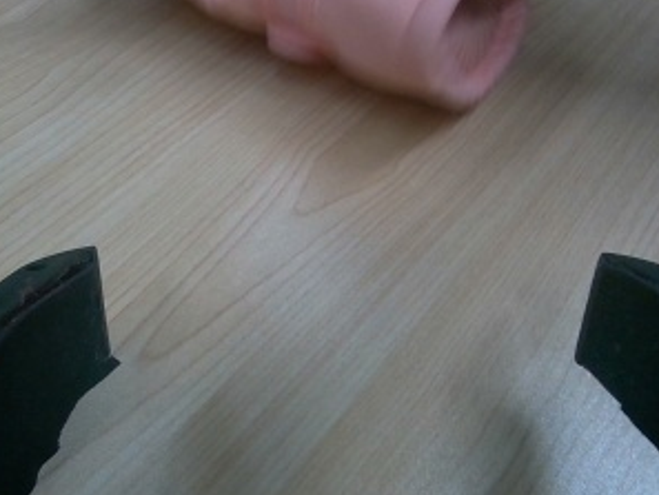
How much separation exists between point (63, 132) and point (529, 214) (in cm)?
16.0

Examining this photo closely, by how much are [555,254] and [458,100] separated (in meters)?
0.060

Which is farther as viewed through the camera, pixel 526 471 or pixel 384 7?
pixel 384 7

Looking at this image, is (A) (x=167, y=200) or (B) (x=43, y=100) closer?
(A) (x=167, y=200)

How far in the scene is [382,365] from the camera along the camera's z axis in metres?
0.117

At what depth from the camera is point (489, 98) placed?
0.561 feet

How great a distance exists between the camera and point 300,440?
0.107m

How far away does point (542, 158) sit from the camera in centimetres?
15.4

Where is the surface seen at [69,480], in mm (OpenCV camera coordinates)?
(-58, 52, 103)

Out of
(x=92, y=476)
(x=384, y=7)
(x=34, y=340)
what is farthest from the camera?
(x=384, y=7)

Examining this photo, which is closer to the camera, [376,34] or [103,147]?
[376,34]

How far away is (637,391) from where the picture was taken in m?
0.079

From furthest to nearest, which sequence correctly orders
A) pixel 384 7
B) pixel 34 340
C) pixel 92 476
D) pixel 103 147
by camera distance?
pixel 103 147 > pixel 384 7 > pixel 92 476 > pixel 34 340

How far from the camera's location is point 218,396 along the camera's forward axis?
113 mm

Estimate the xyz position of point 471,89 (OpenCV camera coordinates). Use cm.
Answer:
(4.7, -5.2, 16.3)

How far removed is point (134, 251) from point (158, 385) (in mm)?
43

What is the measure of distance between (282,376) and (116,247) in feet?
0.212

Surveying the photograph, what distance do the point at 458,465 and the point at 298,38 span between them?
13.7 centimetres

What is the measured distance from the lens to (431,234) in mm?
139

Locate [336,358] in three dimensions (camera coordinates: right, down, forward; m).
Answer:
(0.001, 0.027, 0.118)

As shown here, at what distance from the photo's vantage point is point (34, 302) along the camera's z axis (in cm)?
6.6

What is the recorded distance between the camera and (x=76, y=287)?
7.5cm
